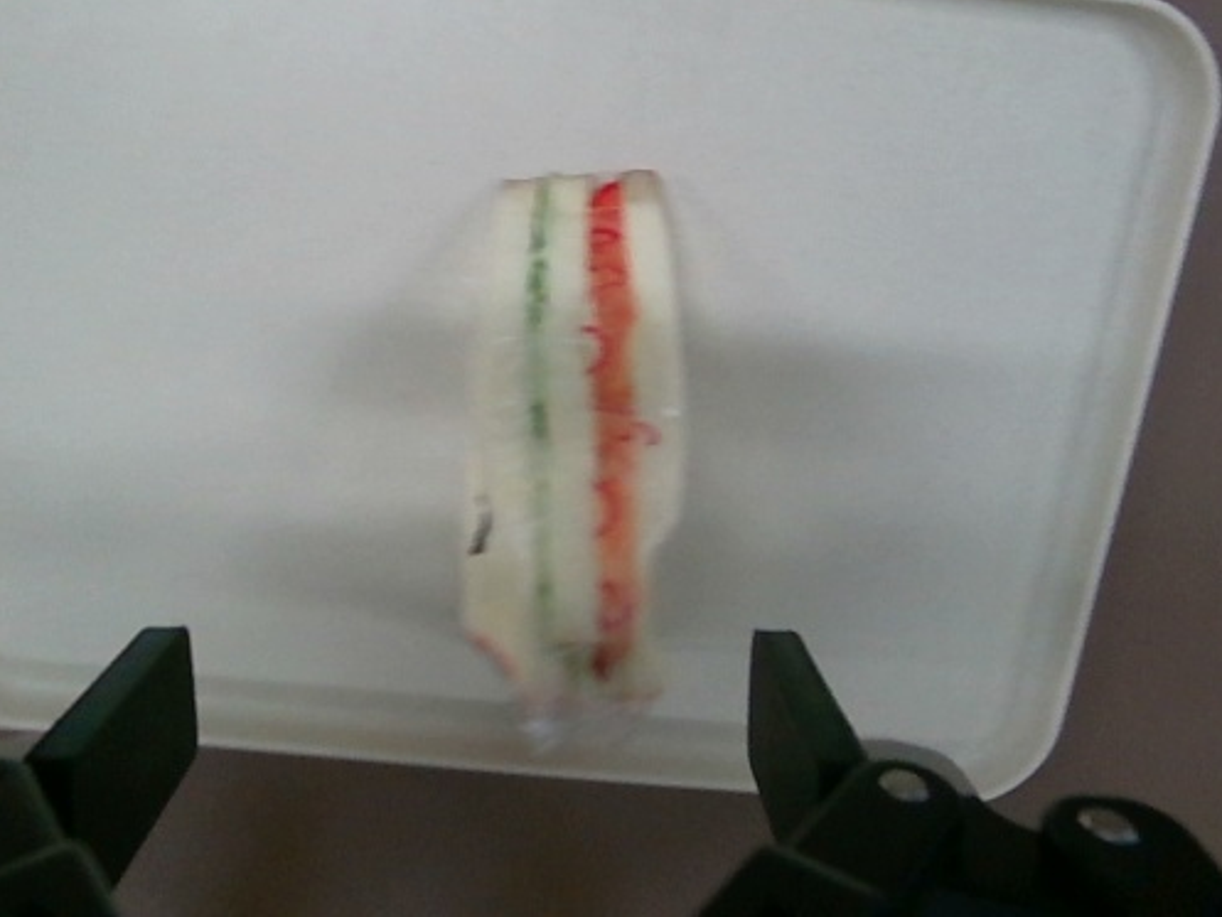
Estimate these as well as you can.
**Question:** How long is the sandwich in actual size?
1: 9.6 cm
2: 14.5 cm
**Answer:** 2: 14.5 cm

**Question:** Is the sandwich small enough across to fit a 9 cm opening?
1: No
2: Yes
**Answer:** 2: Yes

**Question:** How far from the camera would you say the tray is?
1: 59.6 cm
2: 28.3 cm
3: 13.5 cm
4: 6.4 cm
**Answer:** 2: 28.3 cm

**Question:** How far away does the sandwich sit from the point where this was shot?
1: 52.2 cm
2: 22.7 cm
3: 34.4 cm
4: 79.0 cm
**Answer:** 2: 22.7 cm

